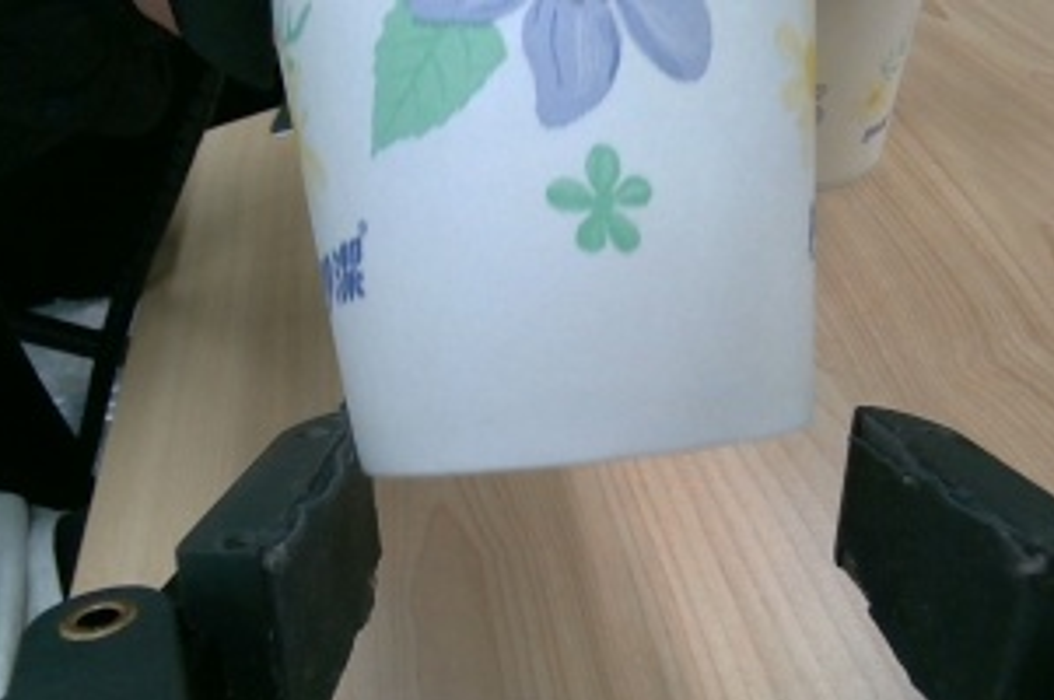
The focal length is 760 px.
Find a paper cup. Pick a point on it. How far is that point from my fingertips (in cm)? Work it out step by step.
Where the fingertips would meet: at (608, 464), depth ≈ 11.2 cm
Paper cup: at (558, 148), depth ≈ 6.8 cm
Forward = object depth - fingertip depth = 6.8 - 11.2 = -4.4 cm
Right of the fingertips ≈ -0.8 cm
Down from the fingertips ≈ -3.1 cm
Distance = √(forward² + right² + down²) = √((-4.4)² + (-0.8)² + (-3.1)²) = 5.4 cm
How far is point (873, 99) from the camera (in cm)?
27.3
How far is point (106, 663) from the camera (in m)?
0.06
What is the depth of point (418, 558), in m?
0.23
